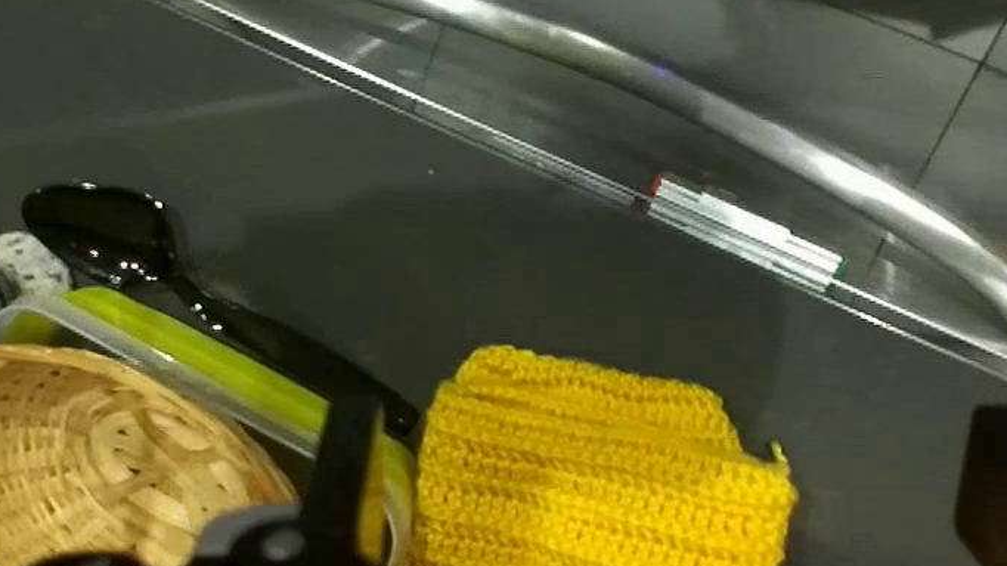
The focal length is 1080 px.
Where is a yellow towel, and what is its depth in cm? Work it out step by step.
Location: (603, 517)
Edges: (418, 482), (780, 557)
Size in the image = sqrt((780 - 418)^2 + (557 - 482)^2) = 370 px
Physical size: about 17.0 cm
Depth = focal length * physical size / size in the image = 1080 * 17.0 / 370 = 49.6 cm
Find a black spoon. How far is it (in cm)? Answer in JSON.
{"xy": [104, 226], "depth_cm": 55.7}
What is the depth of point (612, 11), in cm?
131.1
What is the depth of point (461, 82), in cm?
55.6
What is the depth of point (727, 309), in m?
0.504
